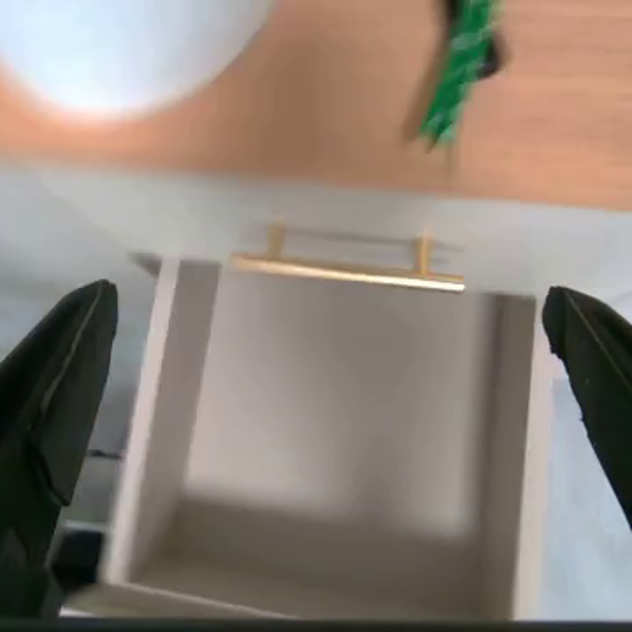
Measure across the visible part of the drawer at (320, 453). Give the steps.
Real span: about 34.4 cm
Opposite edges: (132, 433), (544, 477)
Span in the image = sqrt((544 - 132)^2 + (477 - 433)^2) = 414 px
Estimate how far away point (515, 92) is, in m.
0.226
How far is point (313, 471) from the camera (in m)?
0.623
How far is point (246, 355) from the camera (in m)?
0.653
